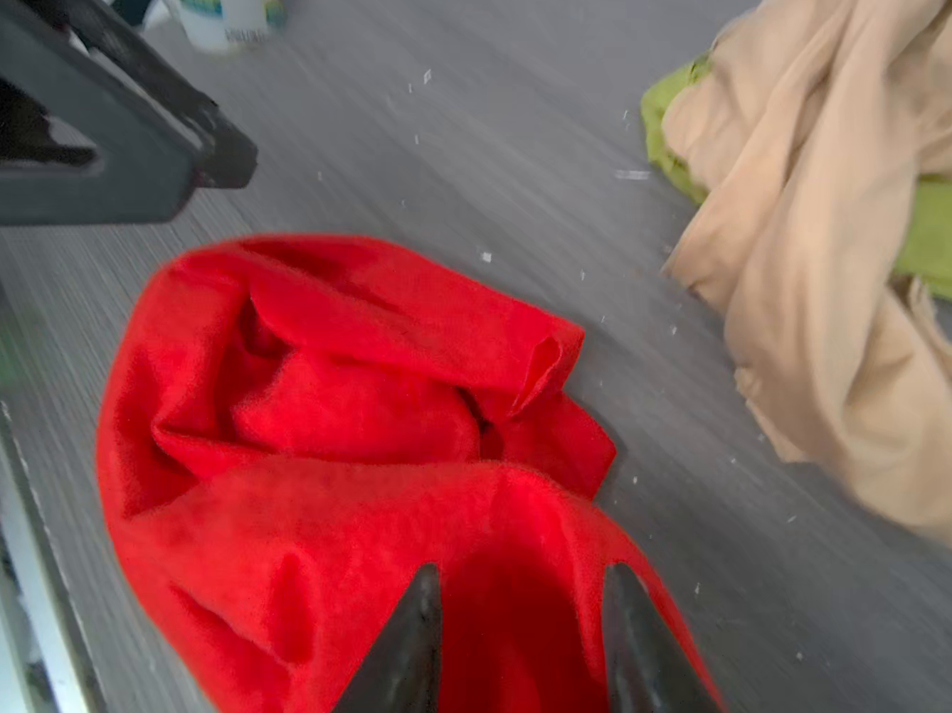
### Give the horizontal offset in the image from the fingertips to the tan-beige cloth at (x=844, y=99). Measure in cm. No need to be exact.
right: 11

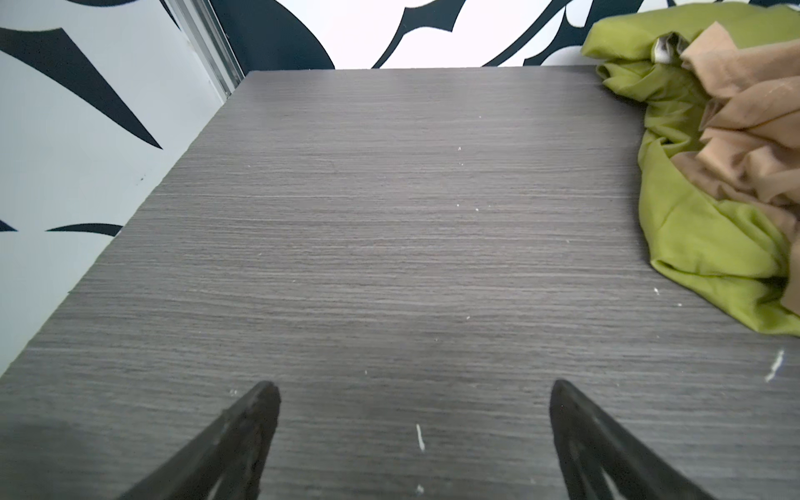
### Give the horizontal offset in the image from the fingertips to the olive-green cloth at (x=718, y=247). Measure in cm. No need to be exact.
right: 17

